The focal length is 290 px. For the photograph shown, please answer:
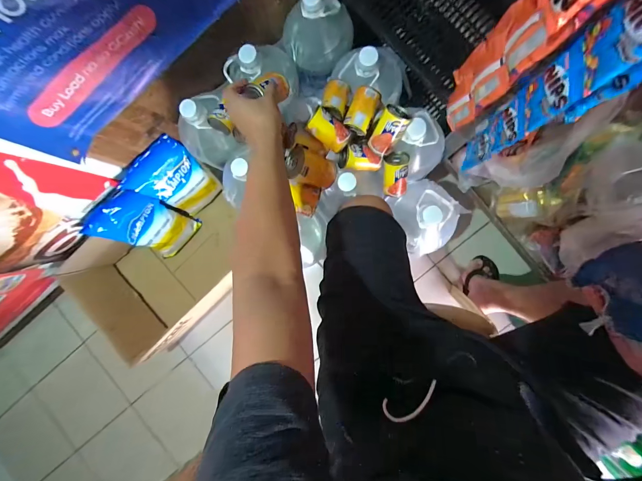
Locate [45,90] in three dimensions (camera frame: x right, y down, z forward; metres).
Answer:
(-0.468, -0.254, 0.496)

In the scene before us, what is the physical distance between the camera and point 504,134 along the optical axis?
38.5 cm

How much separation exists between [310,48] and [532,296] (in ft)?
2.57

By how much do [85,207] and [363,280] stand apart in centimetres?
80.7

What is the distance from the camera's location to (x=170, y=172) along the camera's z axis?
2.839ft

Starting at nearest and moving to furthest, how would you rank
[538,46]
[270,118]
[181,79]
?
1. [538,46]
2. [270,118]
3. [181,79]

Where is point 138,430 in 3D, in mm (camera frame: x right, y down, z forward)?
(-713, 741, 1139)

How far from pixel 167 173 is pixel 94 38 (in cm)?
41.6

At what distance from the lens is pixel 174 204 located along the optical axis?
950mm

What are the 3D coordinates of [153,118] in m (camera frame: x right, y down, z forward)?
(-0.399, -0.292, 0.696)

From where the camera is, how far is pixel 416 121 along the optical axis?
574 millimetres

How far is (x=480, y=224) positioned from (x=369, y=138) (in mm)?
555

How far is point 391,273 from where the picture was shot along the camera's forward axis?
1.684ft

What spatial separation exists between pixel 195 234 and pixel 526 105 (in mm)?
1025

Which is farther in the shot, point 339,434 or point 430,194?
point 430,194

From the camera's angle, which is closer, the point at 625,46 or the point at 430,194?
the point at 625,46

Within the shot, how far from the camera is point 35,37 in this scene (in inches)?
16.76

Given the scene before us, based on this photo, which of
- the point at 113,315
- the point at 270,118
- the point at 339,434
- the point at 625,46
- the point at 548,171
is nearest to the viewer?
the point at 625,46

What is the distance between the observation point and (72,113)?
1.810 feet

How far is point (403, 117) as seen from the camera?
56.0cm

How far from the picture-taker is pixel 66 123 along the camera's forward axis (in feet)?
1.82

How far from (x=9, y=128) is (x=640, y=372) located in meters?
1.01

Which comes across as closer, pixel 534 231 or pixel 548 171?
pixel 548 171
